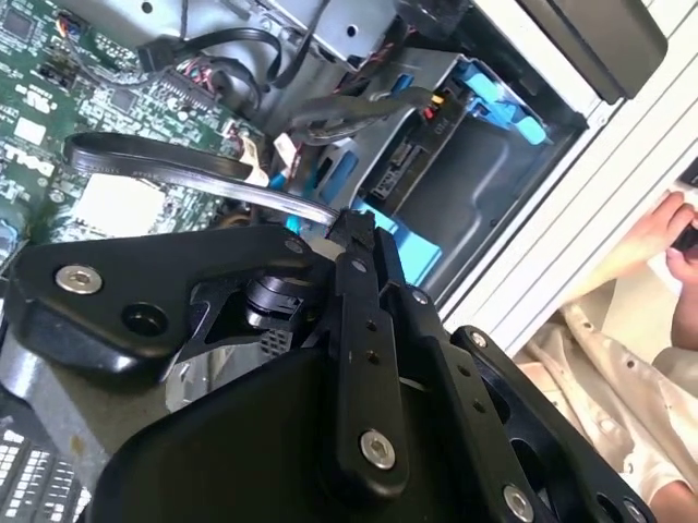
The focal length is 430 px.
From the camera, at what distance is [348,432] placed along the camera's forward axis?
64 millimetres

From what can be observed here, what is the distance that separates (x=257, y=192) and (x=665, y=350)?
84.4 centimetres

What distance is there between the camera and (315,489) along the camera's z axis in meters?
0.062

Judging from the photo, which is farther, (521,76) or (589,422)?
(589,422)

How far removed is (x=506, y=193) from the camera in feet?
0.717

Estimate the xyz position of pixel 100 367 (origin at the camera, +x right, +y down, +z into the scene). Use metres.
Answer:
(-0.037, 0.016, 0.065)

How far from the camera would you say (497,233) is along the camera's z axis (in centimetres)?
20.9

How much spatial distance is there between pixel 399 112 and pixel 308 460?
0.160 metres

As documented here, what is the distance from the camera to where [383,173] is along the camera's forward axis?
192mm

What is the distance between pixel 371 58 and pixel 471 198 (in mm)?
92

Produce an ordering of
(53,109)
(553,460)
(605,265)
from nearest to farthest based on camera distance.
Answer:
(553,460)
(53,109)
(605,265)

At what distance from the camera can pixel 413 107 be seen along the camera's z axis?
0.572ft

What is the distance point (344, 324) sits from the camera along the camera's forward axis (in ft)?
0.291

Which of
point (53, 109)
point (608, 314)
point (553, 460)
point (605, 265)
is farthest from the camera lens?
point (608, 314)

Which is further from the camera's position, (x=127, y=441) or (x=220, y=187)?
(x=220, y=187)

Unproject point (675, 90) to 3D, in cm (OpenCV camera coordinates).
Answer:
(30.2, -15.6, 39.3)

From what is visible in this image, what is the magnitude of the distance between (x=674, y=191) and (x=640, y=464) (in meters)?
0.366

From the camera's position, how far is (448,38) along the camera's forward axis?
0.607 ft

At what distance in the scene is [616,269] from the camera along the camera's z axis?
0.585m

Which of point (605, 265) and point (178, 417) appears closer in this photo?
point (178, 417)

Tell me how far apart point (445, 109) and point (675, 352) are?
0.770 metres

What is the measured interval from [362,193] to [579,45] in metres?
0.104

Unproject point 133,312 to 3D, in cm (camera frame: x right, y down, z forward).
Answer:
(-3.6, 0.9, 7.1)
